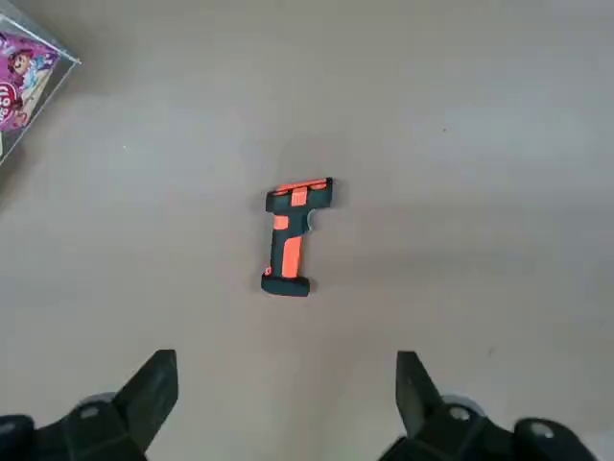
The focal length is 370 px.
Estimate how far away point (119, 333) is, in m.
0.63
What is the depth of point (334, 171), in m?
0.60
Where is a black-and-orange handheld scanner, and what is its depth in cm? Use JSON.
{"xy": [291, 202], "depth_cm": 55.4}
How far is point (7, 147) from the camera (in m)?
0.56
